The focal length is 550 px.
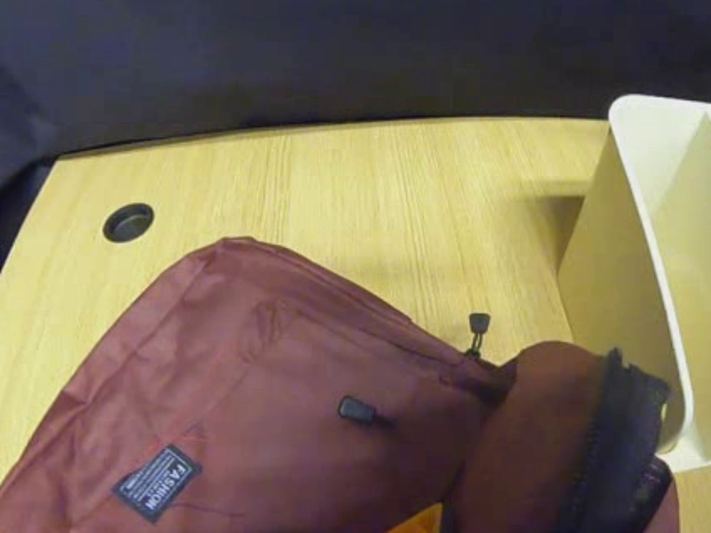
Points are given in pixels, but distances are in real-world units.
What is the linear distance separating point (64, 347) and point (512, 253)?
412 mm

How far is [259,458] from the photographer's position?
1.016ft

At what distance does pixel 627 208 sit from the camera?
0.290m

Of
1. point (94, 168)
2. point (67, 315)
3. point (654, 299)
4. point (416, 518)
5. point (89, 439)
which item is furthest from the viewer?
point (94, 168)

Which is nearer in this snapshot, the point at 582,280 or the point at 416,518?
the point at 416,518

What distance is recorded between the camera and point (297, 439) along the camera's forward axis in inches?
12.52

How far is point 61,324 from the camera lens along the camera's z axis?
1.447 feet

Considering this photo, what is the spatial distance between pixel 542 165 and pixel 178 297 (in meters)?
0.389

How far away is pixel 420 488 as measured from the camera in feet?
0.973

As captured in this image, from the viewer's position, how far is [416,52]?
1.540 ft

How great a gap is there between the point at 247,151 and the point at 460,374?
37.3 centimetres

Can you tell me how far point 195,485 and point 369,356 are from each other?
15.0cm

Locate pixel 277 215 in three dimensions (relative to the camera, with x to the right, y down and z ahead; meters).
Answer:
(-0.075, -0.056, 0.507)

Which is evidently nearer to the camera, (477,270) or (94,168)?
(477,270)

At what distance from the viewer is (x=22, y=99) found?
1.543 ft

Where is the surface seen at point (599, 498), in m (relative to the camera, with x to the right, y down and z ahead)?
(0.050, 0.055, 0.094)

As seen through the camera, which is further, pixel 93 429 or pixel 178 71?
pixel 178 71

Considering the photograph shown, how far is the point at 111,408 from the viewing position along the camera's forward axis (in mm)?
321

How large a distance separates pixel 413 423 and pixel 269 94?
38.4 cm

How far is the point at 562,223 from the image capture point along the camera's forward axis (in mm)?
480

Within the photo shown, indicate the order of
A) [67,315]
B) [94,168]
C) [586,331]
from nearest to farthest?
[586,331], [67,315], [94,168]

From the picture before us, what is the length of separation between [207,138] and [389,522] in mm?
493

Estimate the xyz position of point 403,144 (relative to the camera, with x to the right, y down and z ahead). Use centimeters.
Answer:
(4.8, -14.9, 56.2)
